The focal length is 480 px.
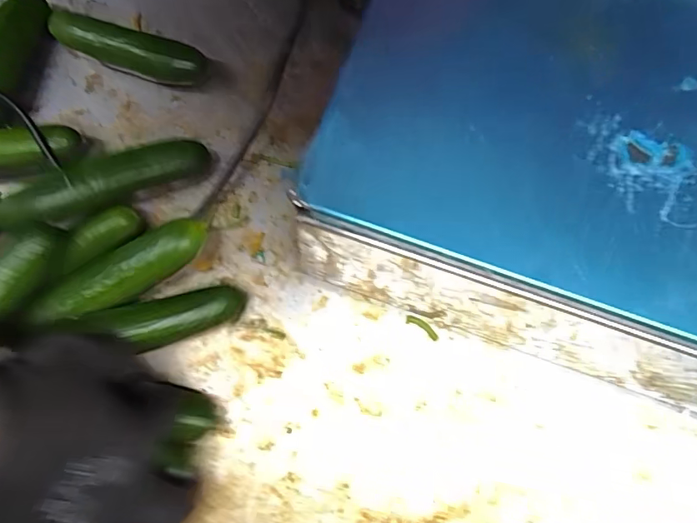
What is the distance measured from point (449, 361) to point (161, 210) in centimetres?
23.8

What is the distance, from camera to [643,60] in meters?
0.209

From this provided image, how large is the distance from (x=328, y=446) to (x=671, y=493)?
0.748 ft

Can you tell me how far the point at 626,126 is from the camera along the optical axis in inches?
7.89

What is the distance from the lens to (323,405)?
33.4 centimetres

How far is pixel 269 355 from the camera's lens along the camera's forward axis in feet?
1.102

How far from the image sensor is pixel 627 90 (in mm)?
204

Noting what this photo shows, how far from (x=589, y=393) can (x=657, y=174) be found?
20.2 centimetres

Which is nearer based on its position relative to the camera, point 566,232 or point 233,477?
point 566,232

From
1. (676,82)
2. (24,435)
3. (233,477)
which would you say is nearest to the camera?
(24,435)

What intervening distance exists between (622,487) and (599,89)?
0.271 m

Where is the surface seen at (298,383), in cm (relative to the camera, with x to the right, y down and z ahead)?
(-3.6, 8.3, 33.5)

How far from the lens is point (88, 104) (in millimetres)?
358

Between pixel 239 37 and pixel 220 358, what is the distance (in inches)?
10.26

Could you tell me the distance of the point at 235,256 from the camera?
0.347 meters

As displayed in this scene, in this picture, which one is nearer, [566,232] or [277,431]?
[566,232]

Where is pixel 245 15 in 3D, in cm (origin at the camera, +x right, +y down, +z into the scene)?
(-8.9, -21.2, 38.6)

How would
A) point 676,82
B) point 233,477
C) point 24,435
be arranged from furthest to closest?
point 233,477
point 676,82
point 24,435

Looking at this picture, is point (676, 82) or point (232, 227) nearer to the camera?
point (676, 82)

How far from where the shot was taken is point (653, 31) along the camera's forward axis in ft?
0.696

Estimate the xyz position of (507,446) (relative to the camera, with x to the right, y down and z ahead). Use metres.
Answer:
(0.104, 0.122, 0.340)

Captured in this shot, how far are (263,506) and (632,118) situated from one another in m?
0.300

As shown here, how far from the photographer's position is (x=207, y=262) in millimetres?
345
